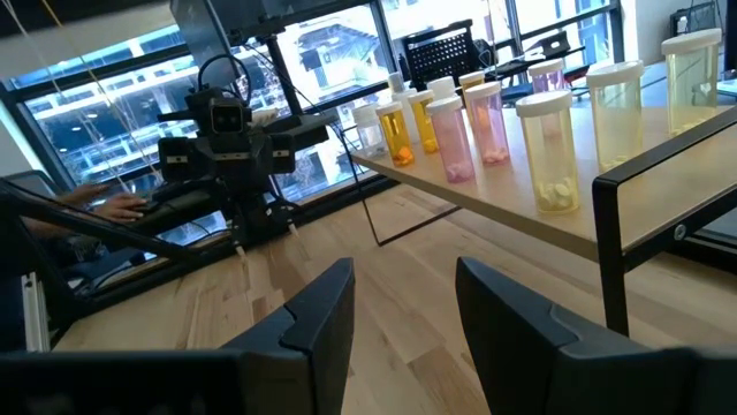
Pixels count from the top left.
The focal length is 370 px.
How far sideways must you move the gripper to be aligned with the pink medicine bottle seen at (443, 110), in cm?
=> 3.9 cm right
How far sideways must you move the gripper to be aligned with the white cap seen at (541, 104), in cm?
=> 7.3 cm right
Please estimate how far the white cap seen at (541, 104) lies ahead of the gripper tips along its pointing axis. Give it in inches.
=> 3.9 in
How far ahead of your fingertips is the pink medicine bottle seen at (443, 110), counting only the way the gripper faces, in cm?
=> 18.6 cm
